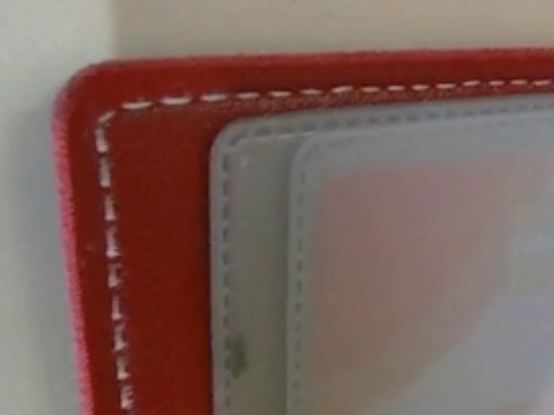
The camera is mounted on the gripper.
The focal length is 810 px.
**Question:** Find the depth of point 111,107. Use centimetres.
**Answer:** ~6.8cm

**Question:** Please tell me the depth of point 326,52 as seen from the camera. Use centimetres.
**Answer:** ~7.6cm

**Question:** Estimate the distance from the camera to point 366,5. Use centimetres.
**Answer:** ~7.6cm

**Question:** Which would the camera see as farther away: point 48,21 or point 479,324?
**Answer:** point 479,324

**Question:** What's the distance to point 508,99 from the camera position? Use centimetres.
**Answer:** ~8.2cm

**Question:** the depth at point 471,127? Use centimetres.
**Answer:** ~7.9cm

**Question:** Please compute the straight-line distance between point 111,107 and point 508,99. Use centimetres.
**Answer:** ~4.0cm

